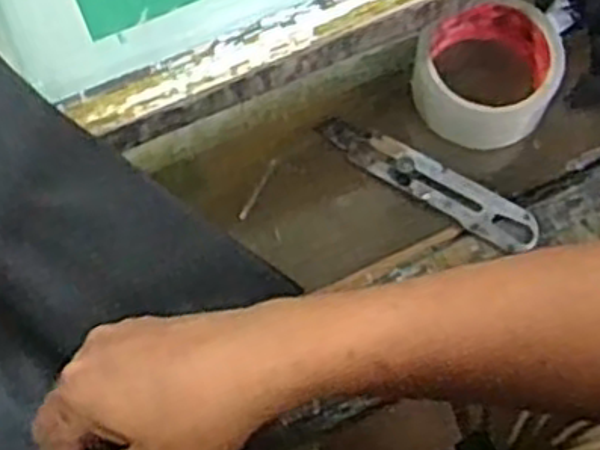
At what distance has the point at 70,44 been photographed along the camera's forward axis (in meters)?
0.606

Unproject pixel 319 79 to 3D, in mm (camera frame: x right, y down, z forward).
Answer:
(14, -102, 644)

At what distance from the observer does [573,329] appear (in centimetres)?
40.6

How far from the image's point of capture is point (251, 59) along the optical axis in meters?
0.550

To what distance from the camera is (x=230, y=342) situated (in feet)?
1.356

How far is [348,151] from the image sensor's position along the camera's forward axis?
2.037 ft

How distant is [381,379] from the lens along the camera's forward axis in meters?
0.411

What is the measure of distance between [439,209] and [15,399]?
0.924 ft

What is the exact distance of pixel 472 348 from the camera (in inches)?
16.11

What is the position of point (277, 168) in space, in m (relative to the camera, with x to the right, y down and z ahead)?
(-0.015, -0.039, 0.620)

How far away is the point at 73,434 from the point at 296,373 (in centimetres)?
11.7

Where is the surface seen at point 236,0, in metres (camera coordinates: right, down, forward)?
(-0.042, -0.149, 0.606)

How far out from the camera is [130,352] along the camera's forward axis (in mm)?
426

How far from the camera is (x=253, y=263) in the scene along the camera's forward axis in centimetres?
51.7

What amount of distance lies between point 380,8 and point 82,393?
11.13 inches
